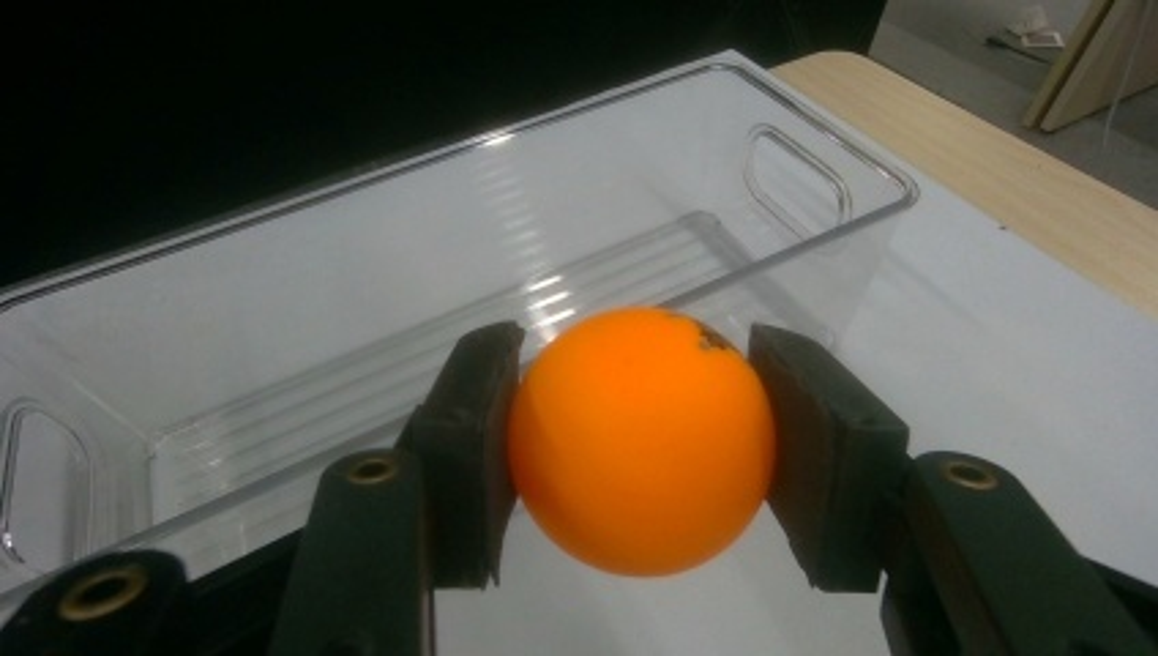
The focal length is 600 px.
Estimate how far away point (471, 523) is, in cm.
7.1
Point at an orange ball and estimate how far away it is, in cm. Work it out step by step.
Position in the image: (640, 430)
Edges: (547, 348), (736, 537)
Apparent span = sqrt((736 - 547)^2 + (537 - 348)^2) = 267 px
Real span ≈ 3.7 cm
Depth = focal length * real span / apparent span = 600 * 3.7 / 267 = 8.3 cm
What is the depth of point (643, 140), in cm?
24.1
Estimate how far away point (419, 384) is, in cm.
22.7
